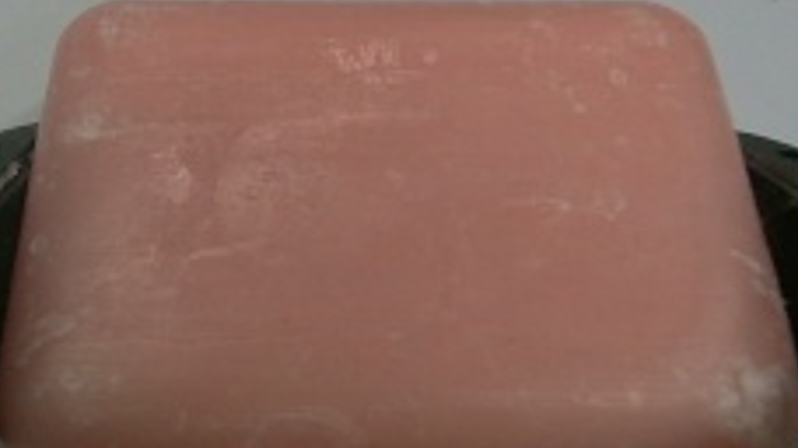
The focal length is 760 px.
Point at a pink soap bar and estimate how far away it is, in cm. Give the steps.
Position in the image: (393, 274)
Endpoints: (23, 244), (765, 250)
Span in pixels = √((765 − 23)² + (250 − 244)²) = 742 px
True span ≈ 7.2 cm
Depth = focal length × true span ÷ span in pixels = 760 × 7.2 ÷ 742 = 7.4 cm
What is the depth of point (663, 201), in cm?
7.4
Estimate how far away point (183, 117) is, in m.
0.078
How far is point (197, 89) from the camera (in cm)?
7.9
